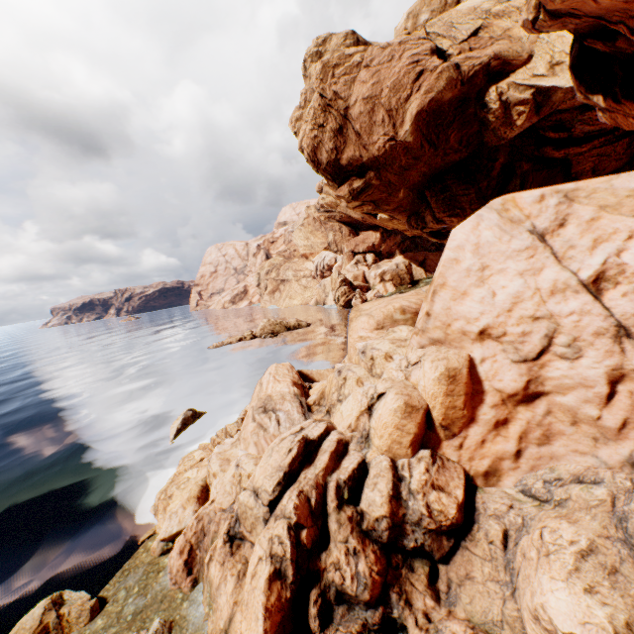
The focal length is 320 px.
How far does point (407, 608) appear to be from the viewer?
715 cm

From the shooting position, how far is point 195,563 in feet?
31.9

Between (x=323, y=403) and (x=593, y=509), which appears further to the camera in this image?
(x=323, y=403)

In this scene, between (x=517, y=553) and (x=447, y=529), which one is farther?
(x=447, y=529)

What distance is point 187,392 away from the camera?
3061 cm

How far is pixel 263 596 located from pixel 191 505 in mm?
5823

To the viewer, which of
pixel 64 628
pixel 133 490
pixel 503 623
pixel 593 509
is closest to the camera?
pixel 593 509

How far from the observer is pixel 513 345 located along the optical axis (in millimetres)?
8523

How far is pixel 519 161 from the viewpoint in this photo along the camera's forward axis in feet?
113

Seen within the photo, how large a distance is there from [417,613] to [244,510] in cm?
479

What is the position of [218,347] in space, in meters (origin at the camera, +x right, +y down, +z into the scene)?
(-15.41, 4.72, 49.56)

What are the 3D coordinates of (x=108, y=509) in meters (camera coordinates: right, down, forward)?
(-10.09, 9.32, 15.34)

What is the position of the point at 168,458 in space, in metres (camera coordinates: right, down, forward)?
(-8.93, 8.51, 19.11)

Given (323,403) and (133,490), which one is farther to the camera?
(133,490)

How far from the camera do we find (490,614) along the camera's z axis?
6652 millimetres

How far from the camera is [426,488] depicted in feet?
25.9

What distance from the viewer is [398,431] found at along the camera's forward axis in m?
8.52

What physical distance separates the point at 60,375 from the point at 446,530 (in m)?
57.4

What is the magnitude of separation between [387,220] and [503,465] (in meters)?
58.6

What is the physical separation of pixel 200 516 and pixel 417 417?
758 centimetres

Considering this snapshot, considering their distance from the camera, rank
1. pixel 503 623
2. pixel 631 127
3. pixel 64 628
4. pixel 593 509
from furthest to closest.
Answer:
pixel 631 127 → pixel 64 628 → pixel 503 623 → pixel 593 509

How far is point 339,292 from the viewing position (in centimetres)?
6731

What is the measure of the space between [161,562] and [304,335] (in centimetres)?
3775
